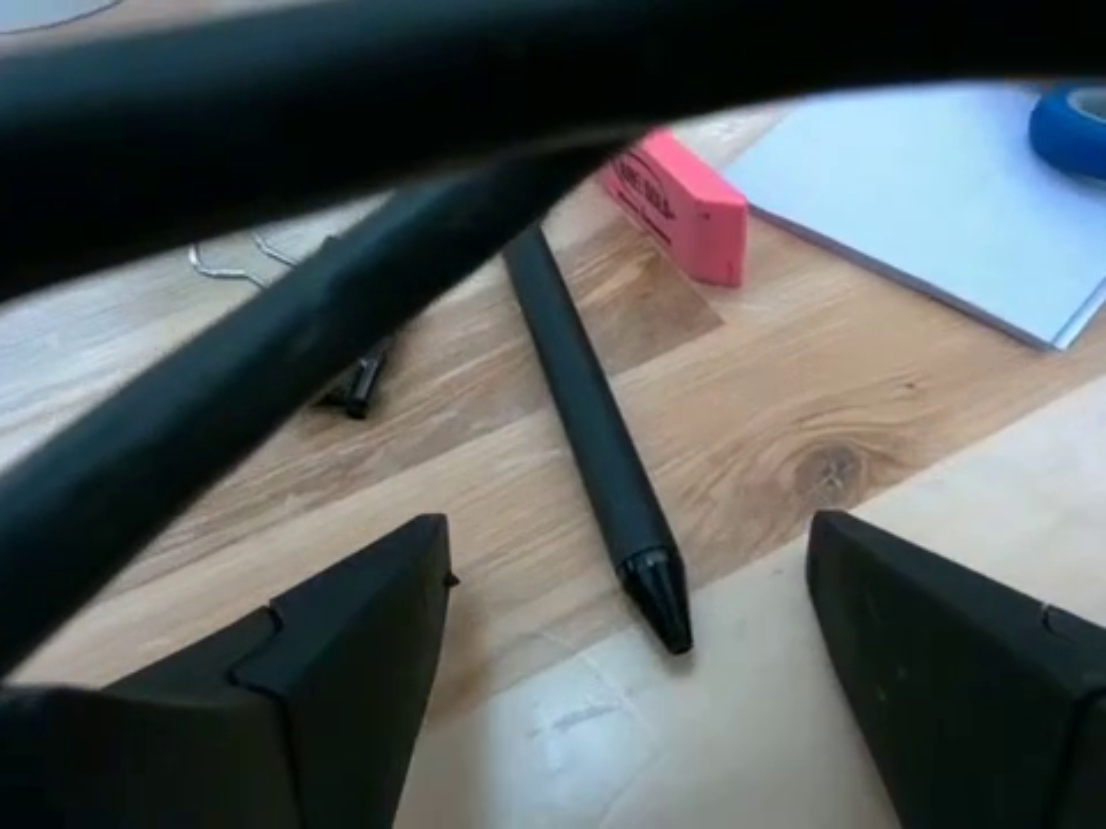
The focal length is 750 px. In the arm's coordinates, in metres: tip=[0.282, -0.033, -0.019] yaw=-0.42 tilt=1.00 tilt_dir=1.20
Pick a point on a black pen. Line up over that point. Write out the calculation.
Black pen: pixel (586, 427)
Where the gripper would land: (636, 552)
Gap right in the picture ≈ -0.006 m
Gap up in the picture ≈ 0.019 m
Picture right, in the arm's axes = (cos(yaw), sin(yaw)) = (cos(-0.42), sin(-0.42)) = (0.913, -0.408)
Picture up, in the arm's axes = (-sin(yaw), cos(yaw)) = (0.408, 0.913)
Move = gap right × picture right + gap up × picture up = -0.006 × (0.913, -0.408) + 0.019 × (0.408, 0.913) = (0.002, 0.020) m
Goal = tip + move = (0.282, -0.033) + (0.002, 0.020) = (0.284, -0.013) m
Length of the move = √(0.002² + 0.020²) = 0.02010 m
Already lined up (within 0.02 m)? 0.02010 ≥ 0.02, so no
